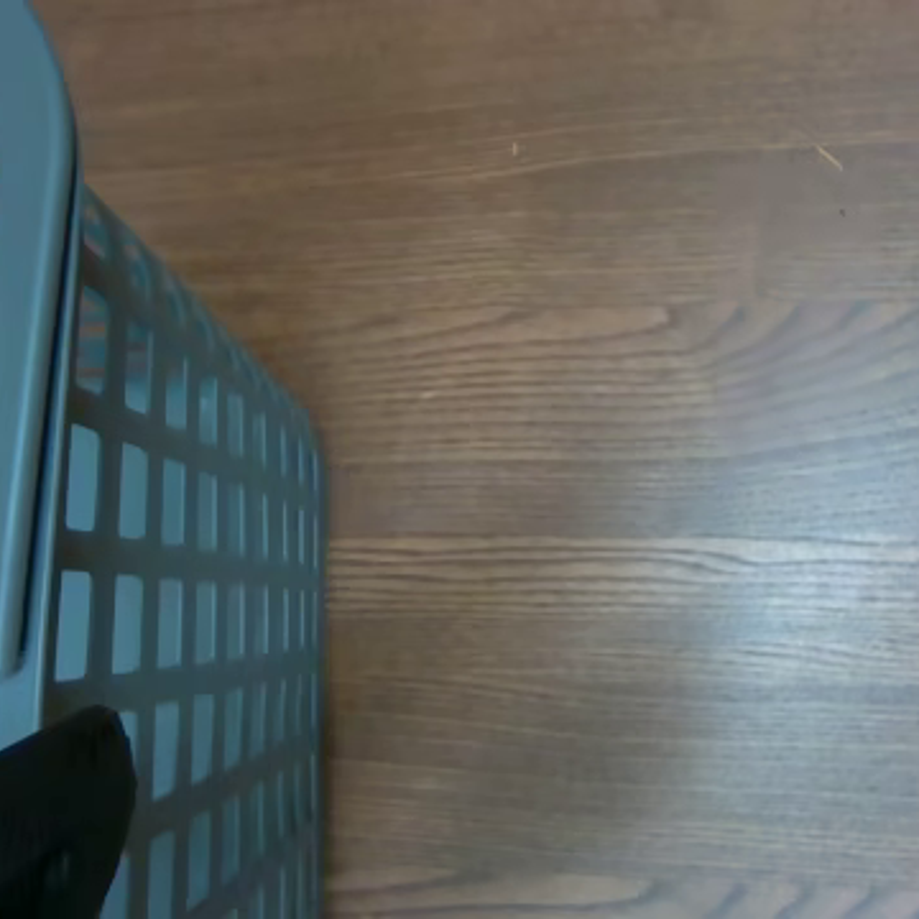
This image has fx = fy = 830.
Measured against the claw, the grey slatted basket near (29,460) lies left.
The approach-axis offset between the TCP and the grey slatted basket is 2.8 in.
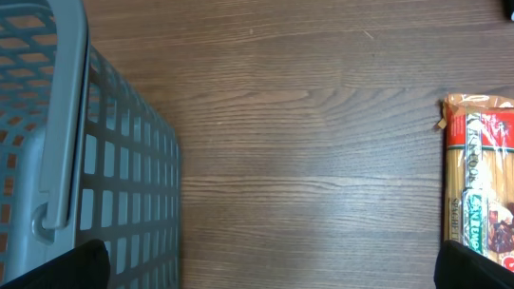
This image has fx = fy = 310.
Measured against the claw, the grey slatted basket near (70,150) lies left.
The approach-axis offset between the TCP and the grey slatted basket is 2.7 in.
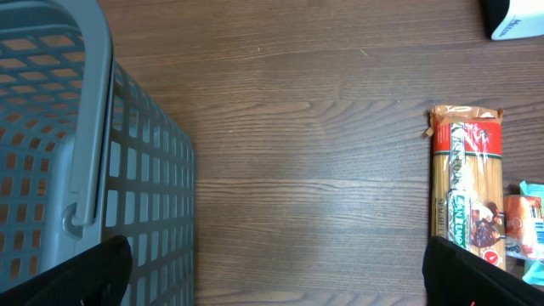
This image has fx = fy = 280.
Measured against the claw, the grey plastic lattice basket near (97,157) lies left.
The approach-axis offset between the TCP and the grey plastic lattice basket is 2.8 in.
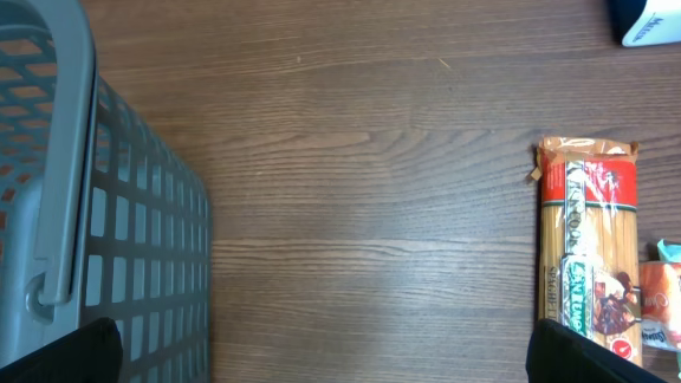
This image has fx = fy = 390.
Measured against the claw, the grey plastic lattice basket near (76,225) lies left.
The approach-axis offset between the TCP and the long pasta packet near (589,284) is 8.5 in.
